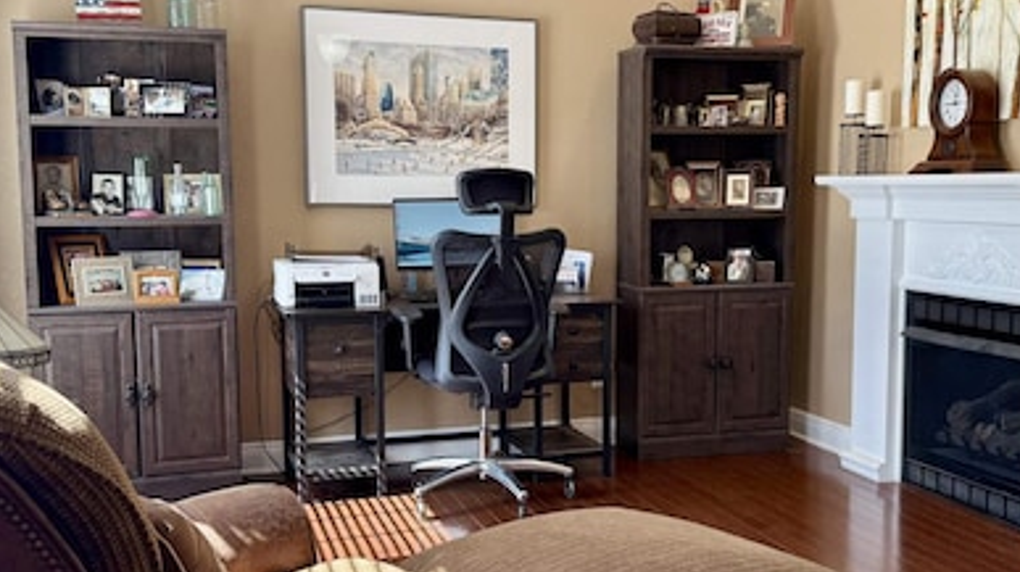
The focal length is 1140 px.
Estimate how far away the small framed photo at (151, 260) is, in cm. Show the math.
Endpoints: (123, 257), (181, 257)
Actual size ≈ 23.1 cm
Size in pixels = 181 - 123 = 58 px
Distance = focal length × actual size / size in pixels = 1140 × 23.1 / 58 = 454.0 cm
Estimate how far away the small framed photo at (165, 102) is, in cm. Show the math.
Endpoints: (140, 100), (190, 100)
Actual size ≈ 19.2 cm
Size in pixels = 190 - 140 = 50 px
Distance = focal length × actual size / size in pixels = 1140 × 19.2 / 50 = 437.8 cm
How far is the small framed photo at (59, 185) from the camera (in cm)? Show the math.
Endpoints: (56, 156), (56, 214)
Actual size ≈ 22.7 cm
Size in pixels = 214 - 156 = 58 px
Distance = focal length × actual size / size in pixels = 1140 × 22.7 / 58 = 446.2 cm
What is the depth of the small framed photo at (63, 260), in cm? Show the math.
Endpoints: (70, 232), (70, 304)
Actual size ≈ 28.3 cm
Size in pixels = 304 - 232 = 72 px
Distance = focal length × actual size / size in pixels = 1140 × 28.3 / 72 = 448.1 cm
